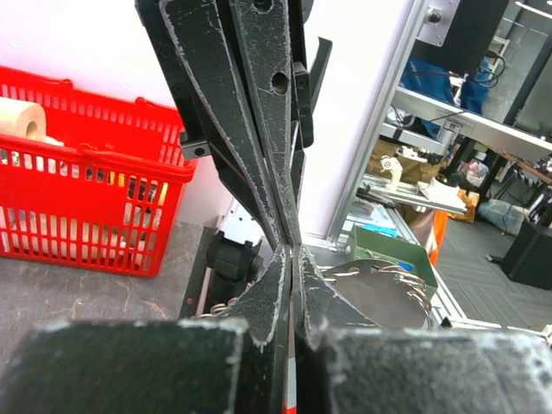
Distance of pixel [103, 305] relative to pixel [251, 97] (m)? -> approximately 0.556 metres
How far is pixel [435, 65] from me, looking through this camera (m)? -> approximately 0.906 metres
Where along the depth axis is pixel [251, 97], counting from the camera (m)? -> approximately 0.162 metres
Identify whichever of pixel [348, 228] and pixel [97, 288] lies farther from the camera. -> pixel [348, 228]
Need to know the nearer one: pixel [479, 294] or pixel [514, 190]. -> pixel [479, 294]
From the camera, how far is pixel [103, 305] (m)? -> approximately 0.607 metres
